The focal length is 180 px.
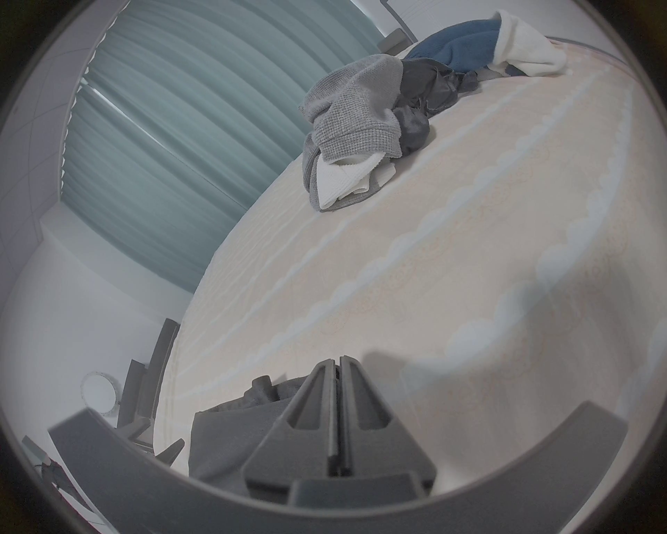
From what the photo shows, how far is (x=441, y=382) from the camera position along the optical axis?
0.068m

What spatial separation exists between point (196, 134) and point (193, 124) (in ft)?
0.261

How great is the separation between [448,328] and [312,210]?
9.70 inches

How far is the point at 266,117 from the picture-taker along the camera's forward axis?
985 millimetres

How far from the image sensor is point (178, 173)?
3.611 feet

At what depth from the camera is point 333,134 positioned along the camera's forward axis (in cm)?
15.0

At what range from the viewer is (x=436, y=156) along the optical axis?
5.74 inches

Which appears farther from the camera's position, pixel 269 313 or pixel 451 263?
pixel 269 313

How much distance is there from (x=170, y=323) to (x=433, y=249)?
274.8 centimetres

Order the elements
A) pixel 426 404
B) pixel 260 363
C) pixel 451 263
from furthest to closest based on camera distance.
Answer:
pixel 260 363, pixel 451 263, pixel 426 404

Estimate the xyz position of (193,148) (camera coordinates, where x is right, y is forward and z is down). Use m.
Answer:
(-1.070, 1.008, -0.906)

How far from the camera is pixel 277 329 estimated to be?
17.5 cm

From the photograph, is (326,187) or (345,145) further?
(326,187)

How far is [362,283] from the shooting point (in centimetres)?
13.2

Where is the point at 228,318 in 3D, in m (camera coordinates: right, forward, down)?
(-0.190, 0.295, 0.093)

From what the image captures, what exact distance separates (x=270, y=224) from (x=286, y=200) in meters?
0.082

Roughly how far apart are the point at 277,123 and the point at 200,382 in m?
1.446

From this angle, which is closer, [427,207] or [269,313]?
[427,207]

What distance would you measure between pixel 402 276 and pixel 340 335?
5.8 centimetres

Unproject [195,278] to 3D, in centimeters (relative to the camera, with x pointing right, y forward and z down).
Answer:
(-172.0, 192.5, 13.5)

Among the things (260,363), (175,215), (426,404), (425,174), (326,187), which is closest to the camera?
(426,404)

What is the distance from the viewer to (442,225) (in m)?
0.109

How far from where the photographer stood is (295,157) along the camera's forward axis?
1208mm
